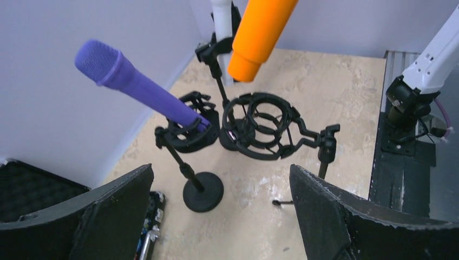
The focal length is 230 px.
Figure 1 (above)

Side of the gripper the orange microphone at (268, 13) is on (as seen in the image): right
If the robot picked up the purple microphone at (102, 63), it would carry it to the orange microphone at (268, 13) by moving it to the right in the frame.
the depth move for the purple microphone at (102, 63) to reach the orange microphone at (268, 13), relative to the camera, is closer
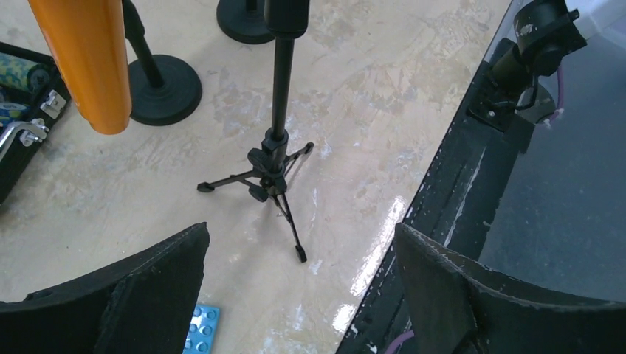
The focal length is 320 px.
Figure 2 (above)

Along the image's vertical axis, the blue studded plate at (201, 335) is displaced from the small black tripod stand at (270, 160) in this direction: down.
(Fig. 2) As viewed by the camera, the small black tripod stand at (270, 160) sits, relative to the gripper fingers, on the left.
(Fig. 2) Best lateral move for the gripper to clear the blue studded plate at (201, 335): right.
